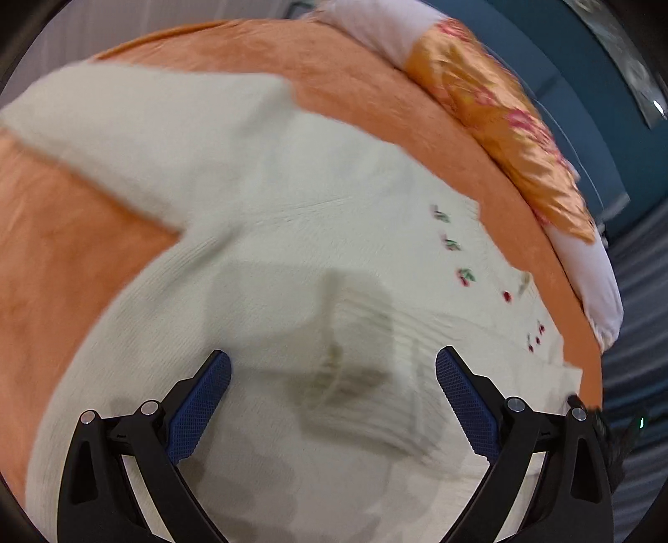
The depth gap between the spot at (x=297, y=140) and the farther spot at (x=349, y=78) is 5.8 inches.
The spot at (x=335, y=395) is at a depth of 4.5 inches.
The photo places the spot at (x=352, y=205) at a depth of 6.6 inches.
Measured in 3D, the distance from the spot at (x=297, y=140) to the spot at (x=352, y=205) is 2.6 inches.
